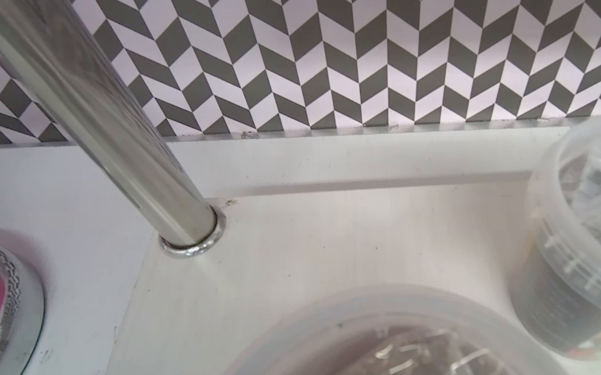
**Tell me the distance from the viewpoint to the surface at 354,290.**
15.9 cm

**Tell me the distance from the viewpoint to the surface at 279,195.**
20.3 cm

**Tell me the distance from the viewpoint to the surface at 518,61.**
28.4 cm

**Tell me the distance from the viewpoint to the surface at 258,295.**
16.7 cm

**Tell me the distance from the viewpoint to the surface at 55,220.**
31.8 cm

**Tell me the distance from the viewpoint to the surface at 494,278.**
14.7 cm

